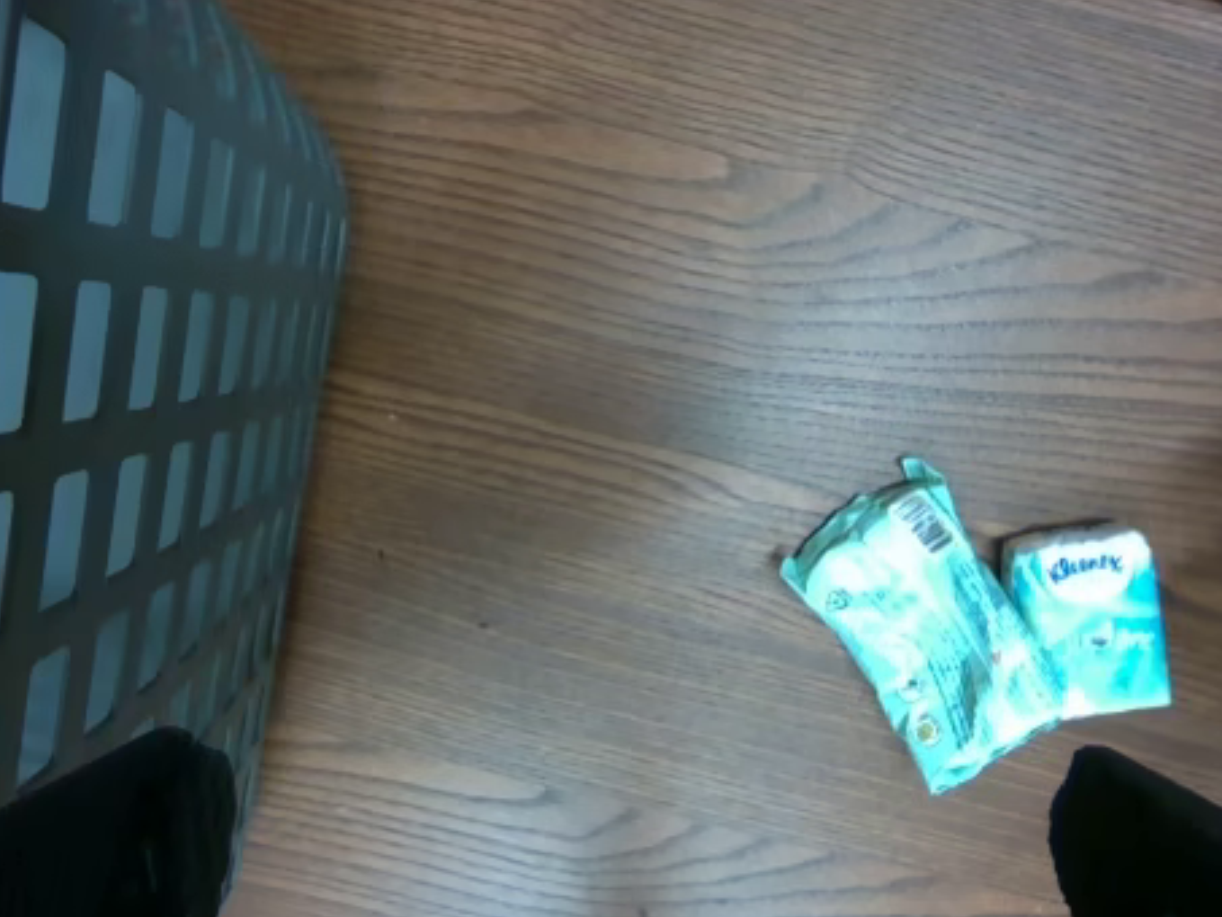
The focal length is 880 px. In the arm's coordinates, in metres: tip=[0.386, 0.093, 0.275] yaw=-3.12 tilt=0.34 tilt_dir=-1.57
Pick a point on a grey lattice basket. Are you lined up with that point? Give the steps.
Grey lattice basket: pixel (106, 470)
Where the gripper would land: (629, 476)
Gap right in the picture: about -0.105 m
Gap up in the picture: about 0.024 m
Picture right, in the arm's axes = (cos(yaw), sin(yaw)) = (cos(-3.12), sin(-3.12)) = (-1.000, -0.022)
Picture up, in the arm's axes = (-sin(yaw), cos(yaw)) = (0.022, -1.000)
Move = gap right * picture right + gap up * picture up = -0.105 * (-1.000, -0.022) + 0.024 * (0.022, -1.000) = (0.106, -0.022) m
New position = tip + move = (0.386, 0.093) + (0.106, -0.022) = (0.492, 0.071) m
Distance to move = sqrt(0.106^2 + (-0.022)^2) = 0.108 m
Lined up (within 0.02 m)? 0.108 >= 0.02, so no
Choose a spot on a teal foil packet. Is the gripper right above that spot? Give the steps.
Teal foil packet: pixel (886, 570)
Where the gripper would land: (629, 476)
Gap right in the picture: about 0.105 m
Gap up in the picture: about -0.035 m
Picture right, in the arm's axes = (cos(yaw), sin(yaw)) = (cos(-3.12), sin(-3.12)) = (-1.000, -0.022)
Picture up, in the arm's axes = (-sin(yaw), cos(yaw)) = (0.022, -1.000)
Move = gap right * picture right + gap up * picture up = 0.105 * (-1.000, -0.022) + (-0.035) * (0.022, -1.000) = (-0.106, 0.033) m
New position = tip + move = (0.386, 0.093) + (-0.106, 0.033) = (0.280, 0.126) m
Distance to move = sqrt((-0.106)^2 + 0.033^2) = 0.111 m
Lined up (within 0.02 m)? 0.111 >= 0.02, so no
